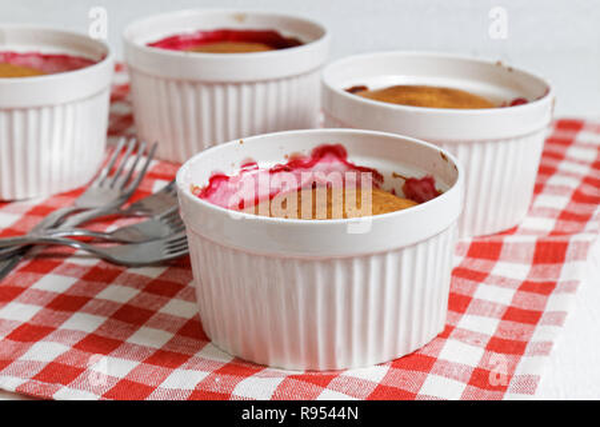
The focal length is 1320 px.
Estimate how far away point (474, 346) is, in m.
0.456
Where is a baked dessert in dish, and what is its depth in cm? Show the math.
Pixel: (312, 187)
Edge pixels: (192, 190), (438, 192)
Size in pixels = √((438 - 192)² + (192 - 190)²) = 246 px
Physical size ≈ 8.8 cm
Distance = focal length × physical size / size in pixels = 1320 × 8.8 / 246 = 47.2 cm
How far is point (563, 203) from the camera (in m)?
0.580
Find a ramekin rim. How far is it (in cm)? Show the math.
Pixel: (318, 222)
Edge pixels: (179, 190), (462, 176)
Size in pixels = √((462 - 179)² + (190 - 176)²) = 283 px
Physical size ≈ 8.9 cm
Distance = focal length × physical size / size in pixels = 1320 × 8.9 / 283 = 41.5 cm
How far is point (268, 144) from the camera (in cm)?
48.7
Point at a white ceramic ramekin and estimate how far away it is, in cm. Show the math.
Pixel: (324, 260)
Edge pixels: (194, 271), (452, 247)
Size in pixels = √((452 - 194)² + (271 - 247)²) = 259 px
Physical size ≈ 8.6 cm
Distance = focal length × physical size / size in pixels = 1320 × 8.6 / 259 = 43.8 cm
